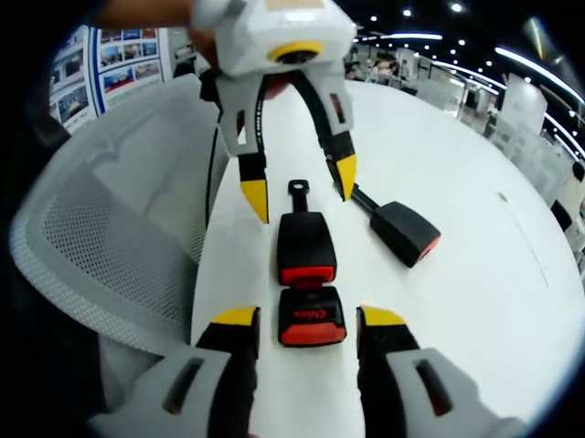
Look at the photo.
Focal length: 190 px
Q1. For this image, determine the depth of pixel (386, 111). In cm, please. Reply in plain English.
A1. That's 58.0 cm.

Q2. For this image, determine the depth of pixel (327, 370). In cm, please. Reply in plain English.
A2. That's 12.0 cm.

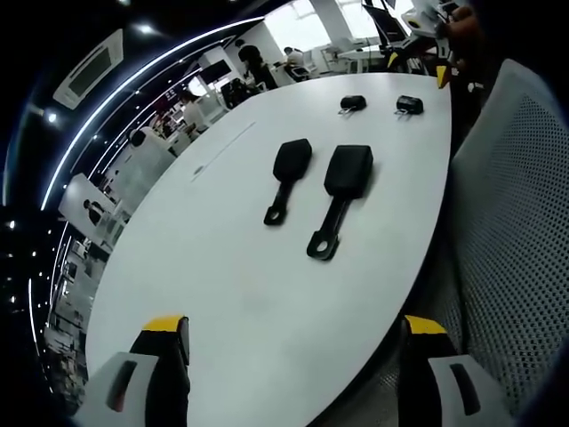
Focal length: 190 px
Q3. For this image, determine the depth of pixel (289, 387). In cm, please. Reply in plain English.
A3. That's 12.9 cm.

Q4. For this image, determine the depth of pixel (313, 191). In cm, please. Reply in plain English.
A4. That's 25.3 cm.

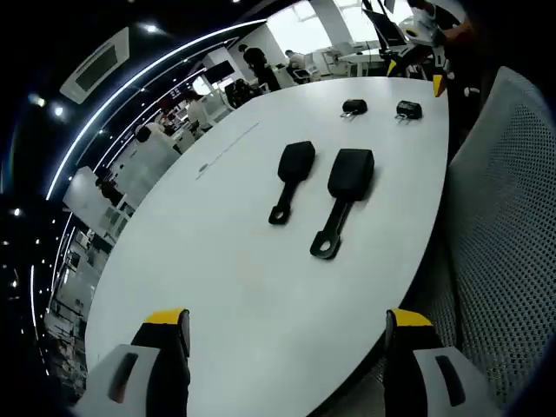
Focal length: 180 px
Q5. For this image, determine the depth of pixel (176, 168). In cm, please. Reply in plain English.
A5. That's 74.8 cm.

Q6. For this image, determine the depth of pixel (377, 322). In cm, please. Reply in plain English.
A6. That's 13.1 cm.

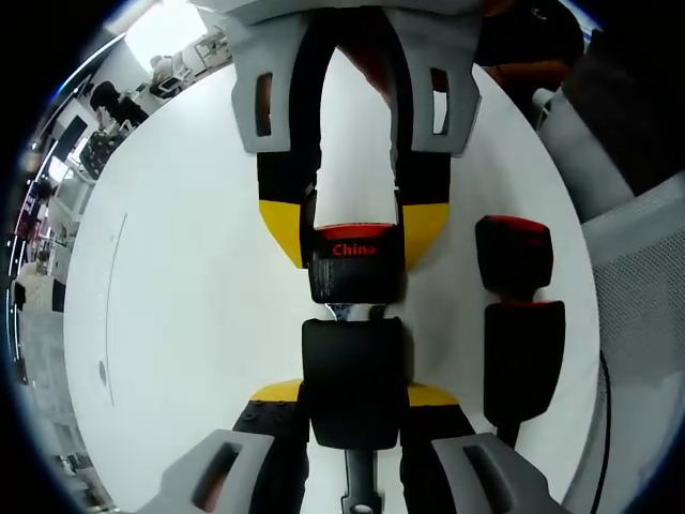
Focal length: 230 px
Q7. For this image, determine the depth of pixel (487, 122). In cm, please. Reply in plain English.
A7. That's 16.6 cm.

Q8. For this image, determine the depth of pixel (188, 390). In cm, please. Reply in plain English.
A8. That's 13.5 cm.

